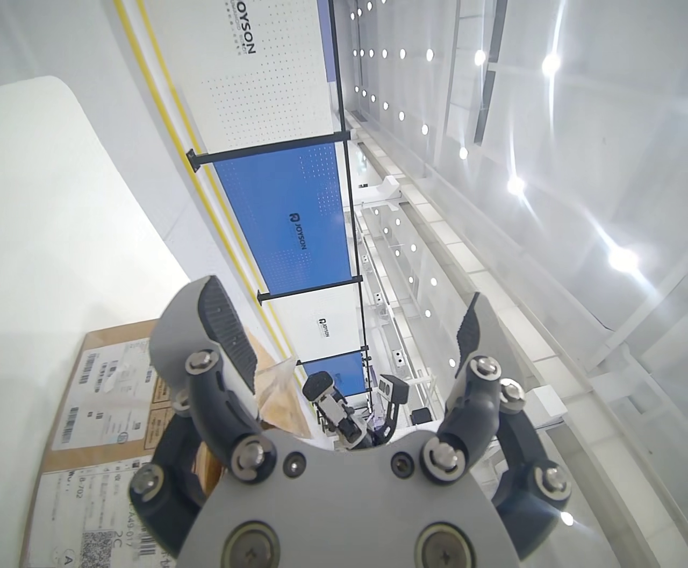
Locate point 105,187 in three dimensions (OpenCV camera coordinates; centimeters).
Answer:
(-33.9, -13.4, 33.5)

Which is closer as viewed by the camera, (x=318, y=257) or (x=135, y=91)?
(x=135, y=91)

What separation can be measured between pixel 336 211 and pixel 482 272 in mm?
7494

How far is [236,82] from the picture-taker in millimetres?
1599

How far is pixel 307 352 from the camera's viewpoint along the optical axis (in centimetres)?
376.2

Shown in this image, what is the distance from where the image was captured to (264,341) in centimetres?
287.2

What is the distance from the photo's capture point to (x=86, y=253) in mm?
293

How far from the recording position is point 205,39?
1428 mm

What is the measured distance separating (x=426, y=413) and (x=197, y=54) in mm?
7878

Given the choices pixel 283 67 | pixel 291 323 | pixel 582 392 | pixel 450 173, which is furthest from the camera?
pixel 450 173

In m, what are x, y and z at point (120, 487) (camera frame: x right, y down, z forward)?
(-0.183, 0.162, 0.187)

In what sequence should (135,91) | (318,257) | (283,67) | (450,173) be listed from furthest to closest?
1. (450,173)
2. (318,257)
3. (283,67)
4. (135,91)

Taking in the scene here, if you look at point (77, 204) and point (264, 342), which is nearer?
point (77, 204)

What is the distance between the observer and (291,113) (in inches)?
69.52

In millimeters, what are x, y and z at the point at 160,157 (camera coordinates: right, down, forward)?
(-1132, -755, 1470)

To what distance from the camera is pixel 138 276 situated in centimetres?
37.2

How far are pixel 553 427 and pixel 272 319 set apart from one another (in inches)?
288.16

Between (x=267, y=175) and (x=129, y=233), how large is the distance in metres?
1.875

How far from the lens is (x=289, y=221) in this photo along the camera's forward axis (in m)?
2.327

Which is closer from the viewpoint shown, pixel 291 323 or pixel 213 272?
pixel 213 272

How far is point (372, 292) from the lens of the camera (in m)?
9.124

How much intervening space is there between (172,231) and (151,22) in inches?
48.30

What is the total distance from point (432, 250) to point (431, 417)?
562.4 centimetres
